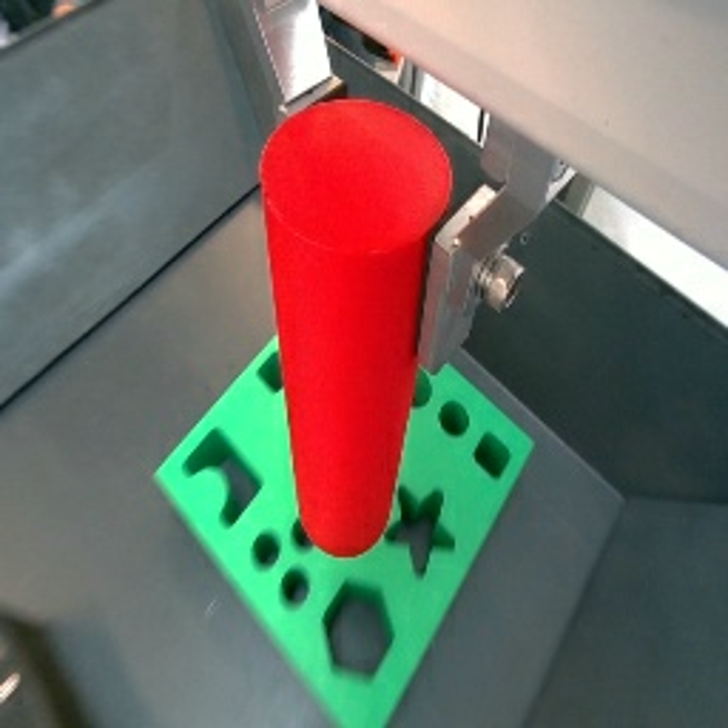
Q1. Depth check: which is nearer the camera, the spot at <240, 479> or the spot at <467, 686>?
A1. The spot at <467, 686>.

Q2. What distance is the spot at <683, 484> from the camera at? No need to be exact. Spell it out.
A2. Thirty-eight centimetres.

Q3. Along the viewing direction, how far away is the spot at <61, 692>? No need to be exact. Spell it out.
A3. Thirty-three centimetres.

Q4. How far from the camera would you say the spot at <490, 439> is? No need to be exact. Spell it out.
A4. Thirty-nine centimetres.

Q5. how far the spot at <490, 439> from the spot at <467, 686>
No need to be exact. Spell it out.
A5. Fifteen centimetres.

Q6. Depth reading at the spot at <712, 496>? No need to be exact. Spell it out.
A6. Thirty-six centimetres.

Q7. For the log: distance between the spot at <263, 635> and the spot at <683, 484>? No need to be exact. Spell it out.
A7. Thirty-seven centimetres.

